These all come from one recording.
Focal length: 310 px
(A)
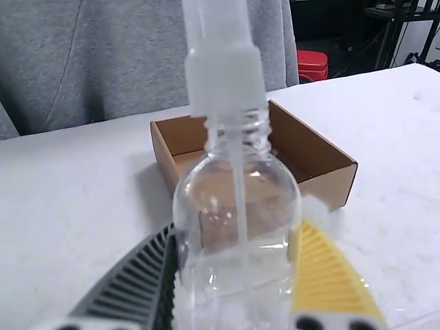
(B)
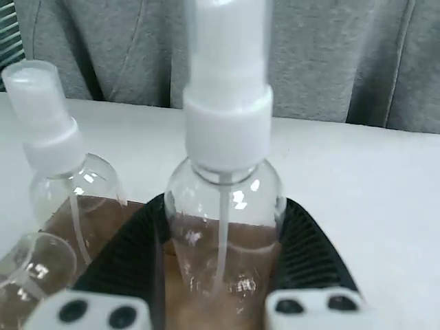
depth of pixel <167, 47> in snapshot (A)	41 cm
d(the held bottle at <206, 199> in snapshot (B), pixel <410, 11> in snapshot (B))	24 cm
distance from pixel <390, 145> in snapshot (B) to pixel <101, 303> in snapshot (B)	31 cm
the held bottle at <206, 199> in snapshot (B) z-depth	11 cm
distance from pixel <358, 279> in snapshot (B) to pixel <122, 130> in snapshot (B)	26 cm
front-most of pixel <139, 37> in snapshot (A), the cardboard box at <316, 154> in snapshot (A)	the cardboard box at <316, 154> in snapshot (A)
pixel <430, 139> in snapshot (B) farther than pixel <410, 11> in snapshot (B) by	7 cm
